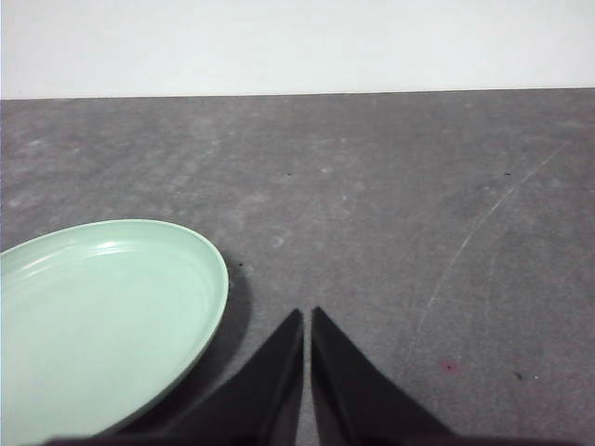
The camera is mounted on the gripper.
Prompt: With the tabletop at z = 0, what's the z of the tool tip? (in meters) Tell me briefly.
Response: I'd estimate 0.119 m.

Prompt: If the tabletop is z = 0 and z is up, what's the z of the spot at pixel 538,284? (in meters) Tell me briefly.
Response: It's 0.000 m up.

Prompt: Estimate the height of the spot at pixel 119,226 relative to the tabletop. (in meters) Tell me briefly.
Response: It's 0.021 m up.

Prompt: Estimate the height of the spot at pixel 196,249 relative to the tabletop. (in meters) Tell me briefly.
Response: Its height is 0.016 m.

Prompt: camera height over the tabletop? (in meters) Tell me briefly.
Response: It's 0.212 m up.

